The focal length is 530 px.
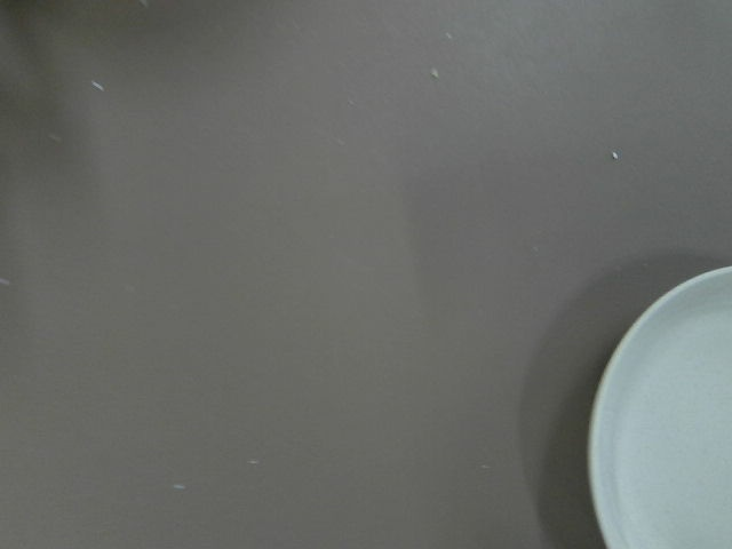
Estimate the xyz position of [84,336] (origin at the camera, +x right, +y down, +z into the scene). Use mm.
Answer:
(-120, 25, 225)

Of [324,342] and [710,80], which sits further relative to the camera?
[710,80]

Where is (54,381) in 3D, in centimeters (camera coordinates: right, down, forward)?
(-13.0, 4.3, 22.1)

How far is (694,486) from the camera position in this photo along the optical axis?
25.4 centimetres

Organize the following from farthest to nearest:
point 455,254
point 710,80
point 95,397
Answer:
point 710,80
point 455,254
point 95,397

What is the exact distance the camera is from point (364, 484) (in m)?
0.239

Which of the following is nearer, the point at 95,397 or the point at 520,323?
the point at 95,397

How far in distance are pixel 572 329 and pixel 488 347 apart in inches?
1.75

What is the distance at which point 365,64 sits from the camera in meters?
0.259

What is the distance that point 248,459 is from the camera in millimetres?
231

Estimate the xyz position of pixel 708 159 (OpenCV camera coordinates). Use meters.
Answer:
(0.183, -0.063, 0.284)

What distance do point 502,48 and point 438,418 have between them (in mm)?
188

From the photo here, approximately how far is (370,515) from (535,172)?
182 mm

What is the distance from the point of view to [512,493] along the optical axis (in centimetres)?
25.1

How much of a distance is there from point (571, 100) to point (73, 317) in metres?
0.259

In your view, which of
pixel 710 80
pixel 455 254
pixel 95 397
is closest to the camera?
pixel 95 397

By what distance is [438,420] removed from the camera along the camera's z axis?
24.8 centimetres

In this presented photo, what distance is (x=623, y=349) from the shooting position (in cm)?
24.1

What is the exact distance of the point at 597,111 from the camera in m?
0.276

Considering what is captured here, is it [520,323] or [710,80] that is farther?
[710,80]

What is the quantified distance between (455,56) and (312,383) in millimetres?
175

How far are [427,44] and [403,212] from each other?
0.285ft

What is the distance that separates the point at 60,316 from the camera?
224 millimetres
